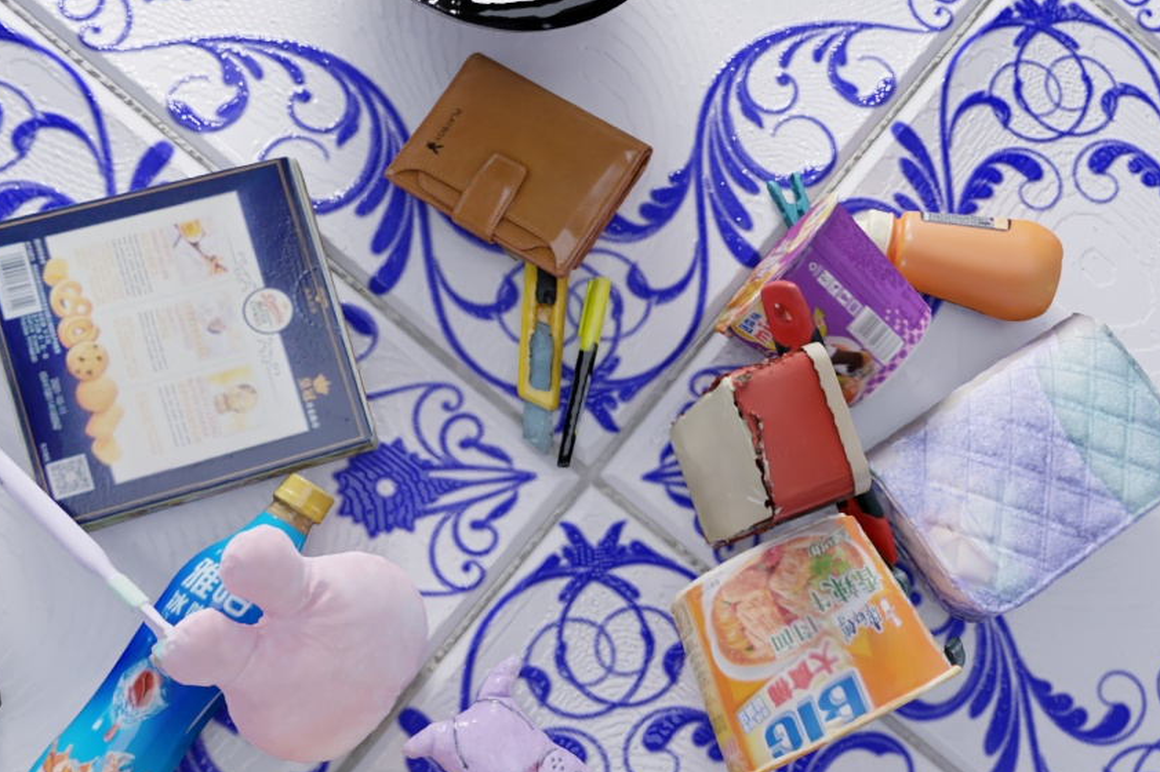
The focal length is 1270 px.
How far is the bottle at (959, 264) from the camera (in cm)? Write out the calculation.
Opposite edges: (861, 228), (1063, 248)
Actual size across the line of sight ≈ 13.3 cm
Size in pixels = √((1063 − 861)² + (248 − 228)²) = 203 px
Distance from the camera = focal length × actual size / size in pixels = 1270 × 13.3 / 203 = 83.2 cm
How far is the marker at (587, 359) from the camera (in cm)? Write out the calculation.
Opposite edges: (601, 276), (563, 467)
Actual size across the line of sight ≈ 12.1 cm
Size in pixels = √((601 − 563)² + (467 − 276)²) = 195 px
Distance from the camera = focal length × actual size / size in pixels = 1270 × 12.1 / 195 = 78.8 cm
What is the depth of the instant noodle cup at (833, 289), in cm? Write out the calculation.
Opposite edges: (835, 199), (721, 333)
Actual size across the line of sight ≈ 10.9 cm
Size in pixels = √((835 − 721)² + (333 − 199)²) = 176 px
Distance from the camera = focal length × actual size / size in pixels = 1270 × 10.9 / 176 = 78.7 cm
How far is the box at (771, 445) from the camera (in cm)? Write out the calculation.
Opposite edges: (681, 472), (849, 409)
Actual size across the line of sight ≈ 10.3 cm
Size in pixels = √((849 − 681)² + (472 − 409)²) = 179 px
Distance from the camera = focal length × actual size / size in pixels = 1270 × 10.3 / 179 = 73.1 cm
